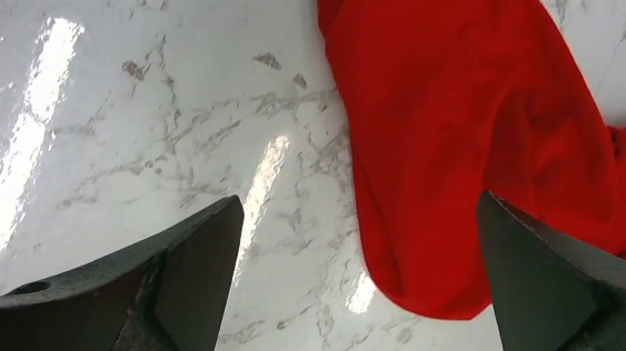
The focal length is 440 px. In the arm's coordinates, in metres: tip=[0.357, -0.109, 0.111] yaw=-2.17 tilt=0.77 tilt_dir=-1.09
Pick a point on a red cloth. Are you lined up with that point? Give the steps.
Red cloth: at (468, 100)
Where the gripper would land if it went straight down: (282, 151)
Offset right in the image ≈ 0.109 m
Offset up in the image ≈ 0.025 m
Image right, in the arm's axes = (cos(yaw), sin(yaw)) = (cos(-2.17), sin(-2.17)) = (-0.564, -0.826)
Image up, in the arm's axes = (-sin(yaw), cos(yaw)) = (0.826, -0.564)
Move = offset right × image right + offset up × image up = 0.109 × (-0.564, -0.826) + 0.025 × (0.826, -0.564) = (-0.041, -0.104) m
New position = tip + move = (0.357, -0.109) + (-0.041, -0.104) = (0.316, -0.213) m
Distance to move = √((-0.041)² + (-0.104)²) = 0.112 m
Lined up (within 0.02 m)? 0.112 ≥ 0.02, so no
